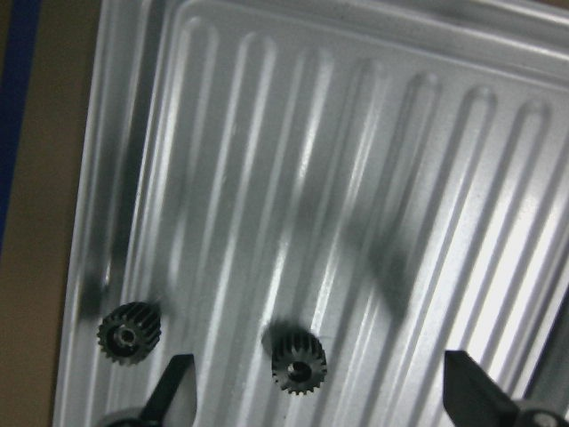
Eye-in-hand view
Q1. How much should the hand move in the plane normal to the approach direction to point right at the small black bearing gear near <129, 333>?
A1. left 7 cm, then up 1 cm

